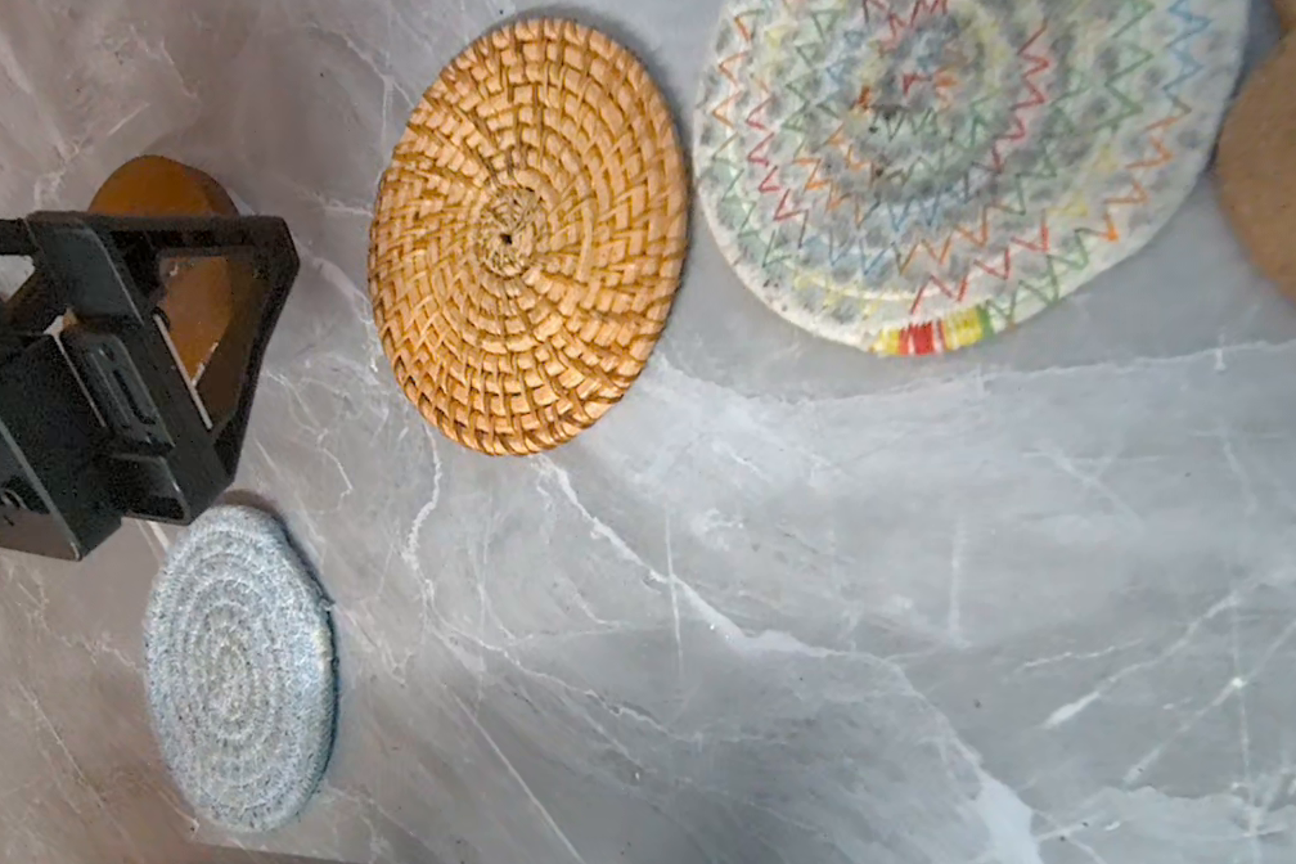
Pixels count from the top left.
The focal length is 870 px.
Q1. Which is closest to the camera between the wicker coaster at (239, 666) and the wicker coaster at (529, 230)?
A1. The wicker coaster at (529, 230).

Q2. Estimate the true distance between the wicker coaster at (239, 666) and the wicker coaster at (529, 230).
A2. 0.181 m.

